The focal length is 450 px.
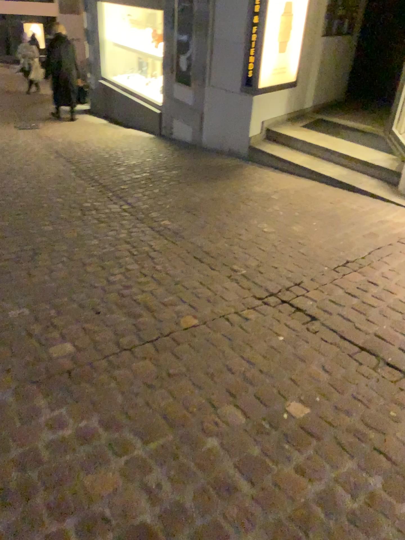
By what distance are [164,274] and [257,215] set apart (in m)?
1.24

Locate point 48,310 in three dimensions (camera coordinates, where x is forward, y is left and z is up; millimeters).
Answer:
(2312, 792, -238)

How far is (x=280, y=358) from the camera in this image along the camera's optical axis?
6.66ft

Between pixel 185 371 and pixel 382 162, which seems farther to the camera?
pixel 382 162

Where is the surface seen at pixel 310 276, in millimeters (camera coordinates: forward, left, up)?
(2771, -672, -76)

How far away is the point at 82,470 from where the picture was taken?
142 cm

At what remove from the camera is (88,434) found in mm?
1557

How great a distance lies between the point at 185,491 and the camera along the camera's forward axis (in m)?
1.37

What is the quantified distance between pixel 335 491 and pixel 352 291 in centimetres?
140

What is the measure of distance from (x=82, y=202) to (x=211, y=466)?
301cm

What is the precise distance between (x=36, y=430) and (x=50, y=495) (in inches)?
11.2

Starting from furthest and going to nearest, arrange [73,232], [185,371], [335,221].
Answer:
[335,221] → [73,232] → [185,371]

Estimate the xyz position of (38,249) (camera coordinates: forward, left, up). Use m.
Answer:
(3.01, 1.10, 0.10)

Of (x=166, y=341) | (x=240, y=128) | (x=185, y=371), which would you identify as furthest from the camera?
(x=240, y=128)

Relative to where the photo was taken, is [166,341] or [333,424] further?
[166,341]

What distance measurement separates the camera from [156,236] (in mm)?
3311

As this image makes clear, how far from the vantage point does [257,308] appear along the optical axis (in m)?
2.43

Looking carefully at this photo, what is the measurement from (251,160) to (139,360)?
3.50 meters

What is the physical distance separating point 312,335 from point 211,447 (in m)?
0.91

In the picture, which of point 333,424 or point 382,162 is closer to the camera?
point 333,424

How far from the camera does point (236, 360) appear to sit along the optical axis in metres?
1.99

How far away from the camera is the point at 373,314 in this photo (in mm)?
2389

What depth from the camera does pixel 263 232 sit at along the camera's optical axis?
11.1ft
